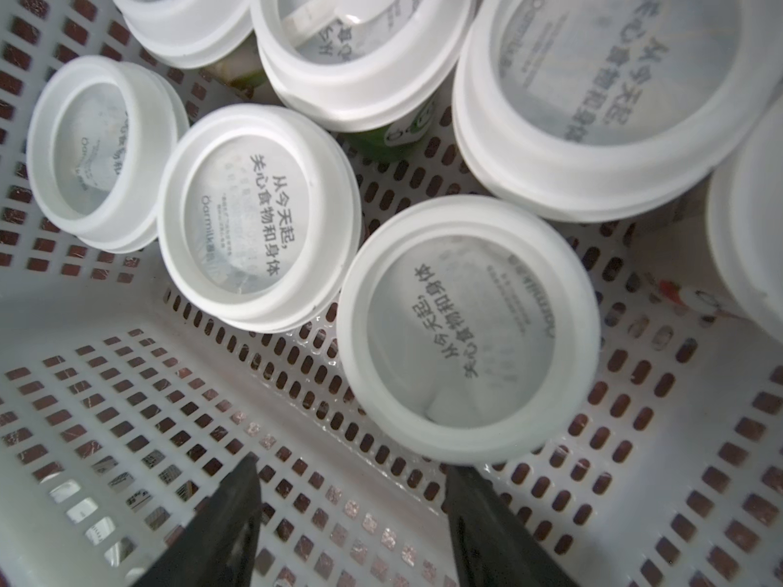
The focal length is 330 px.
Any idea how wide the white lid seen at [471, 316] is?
2.6 inches
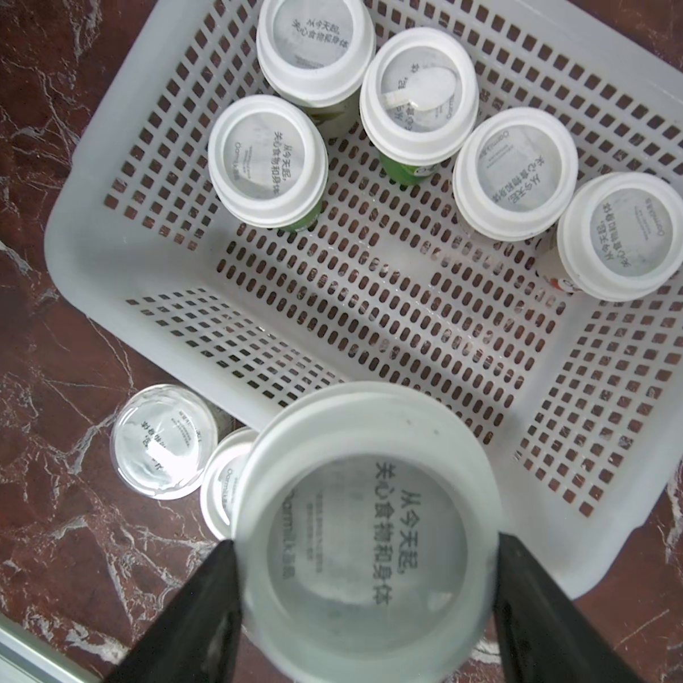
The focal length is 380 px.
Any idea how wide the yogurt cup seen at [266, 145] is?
2.7 inches
